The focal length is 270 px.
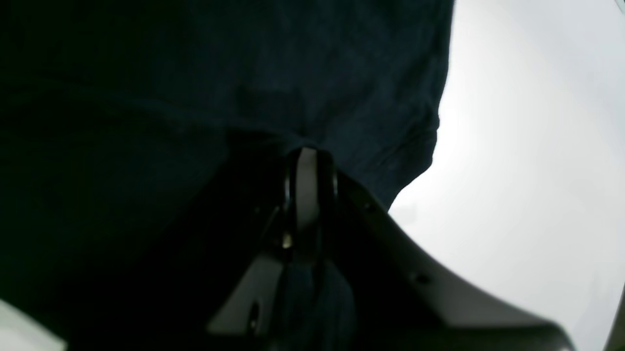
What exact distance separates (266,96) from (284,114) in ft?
0.038

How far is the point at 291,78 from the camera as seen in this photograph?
13.0 centimetres

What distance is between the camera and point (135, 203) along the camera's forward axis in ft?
0.348

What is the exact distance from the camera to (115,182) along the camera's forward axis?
0.104 m

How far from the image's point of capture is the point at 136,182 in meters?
0.106

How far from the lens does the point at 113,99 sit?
0.102 meters

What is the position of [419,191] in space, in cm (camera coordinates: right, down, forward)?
(7.6, 1.1, 18.9)

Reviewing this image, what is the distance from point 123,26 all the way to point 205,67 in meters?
0.033

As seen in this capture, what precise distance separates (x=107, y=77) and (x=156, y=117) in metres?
0.024

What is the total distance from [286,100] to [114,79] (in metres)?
0.070

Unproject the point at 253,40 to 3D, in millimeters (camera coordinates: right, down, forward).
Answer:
(-27, -62, 122)

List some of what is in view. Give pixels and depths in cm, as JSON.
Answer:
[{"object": "dark cloth", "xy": [196, 98], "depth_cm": 11.4}]

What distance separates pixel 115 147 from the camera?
10.4 centimetres

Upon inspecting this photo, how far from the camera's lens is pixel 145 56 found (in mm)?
107

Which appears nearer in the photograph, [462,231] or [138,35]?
[138,35]

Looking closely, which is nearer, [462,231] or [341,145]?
[341,145]

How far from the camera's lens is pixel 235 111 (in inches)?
4.70
